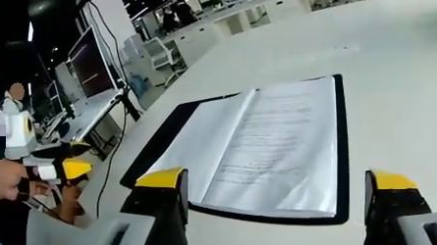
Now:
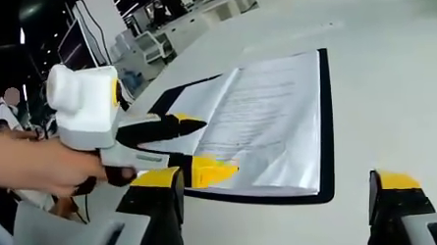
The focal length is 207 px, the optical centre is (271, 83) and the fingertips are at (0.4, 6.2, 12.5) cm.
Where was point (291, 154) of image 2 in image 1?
[311, 180]
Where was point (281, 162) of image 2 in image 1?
[302, 187]
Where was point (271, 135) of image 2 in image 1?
[292, 161]
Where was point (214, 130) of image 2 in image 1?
[234, 153]
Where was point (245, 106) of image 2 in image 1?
[264, 130]
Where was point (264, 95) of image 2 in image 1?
[283, 120]
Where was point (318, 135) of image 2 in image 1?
[335, 161]
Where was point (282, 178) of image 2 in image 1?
[303, 203]
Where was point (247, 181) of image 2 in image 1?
[271, 205]
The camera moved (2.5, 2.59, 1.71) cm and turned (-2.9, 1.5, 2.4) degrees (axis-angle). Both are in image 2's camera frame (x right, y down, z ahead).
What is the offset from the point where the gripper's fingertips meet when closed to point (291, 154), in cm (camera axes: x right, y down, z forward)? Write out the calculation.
In image 1: (311, 180)
Lens distortion: too large to triangulate
Depth: about 21.6 cm
Right of the camera: about 2.2 cm
Down from the camera: about 7.7 cm
From the fingertips = (right, down, depth) - fingertips = (2.2, 7.7, 21.6) - (0.4, 6.2, 12.5) = (1.8, 1.5, 9.1) cm
Between the fingers? no
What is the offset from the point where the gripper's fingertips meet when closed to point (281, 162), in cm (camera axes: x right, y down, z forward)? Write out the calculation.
In image 1: (302, 187)
Lens distortion: too large to triangulate
Depth: about 21.2 cm
Right of the camera: about 1.1 cm
Down from the camera: about 8.5 cm
From the fingertips = (right, down, depth) - fingertips = (1.1, 8.5, 21.2) - (0.4, 6.2, 12.5) = (0.7, 2.3, 8.7) cm
Between the fingers? no
